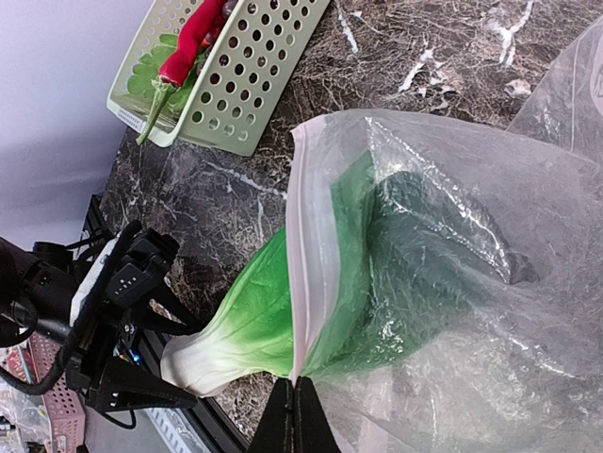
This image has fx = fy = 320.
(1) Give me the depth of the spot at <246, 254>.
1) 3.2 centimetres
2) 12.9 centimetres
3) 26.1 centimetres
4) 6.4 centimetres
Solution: 3) 26.1 centimetres
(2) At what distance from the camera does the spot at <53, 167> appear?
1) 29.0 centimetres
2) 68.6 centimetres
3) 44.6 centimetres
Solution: 3) 44.6 centimetres
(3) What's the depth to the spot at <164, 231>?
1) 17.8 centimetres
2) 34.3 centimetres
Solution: 2) 34.3 centimetres
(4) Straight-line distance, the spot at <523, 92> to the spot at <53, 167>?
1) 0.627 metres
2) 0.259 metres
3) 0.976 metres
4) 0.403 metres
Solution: 1) 0.627 metres
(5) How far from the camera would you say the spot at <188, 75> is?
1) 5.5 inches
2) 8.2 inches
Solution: 2) 8.2 inches
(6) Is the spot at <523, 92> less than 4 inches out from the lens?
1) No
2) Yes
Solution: 1) No
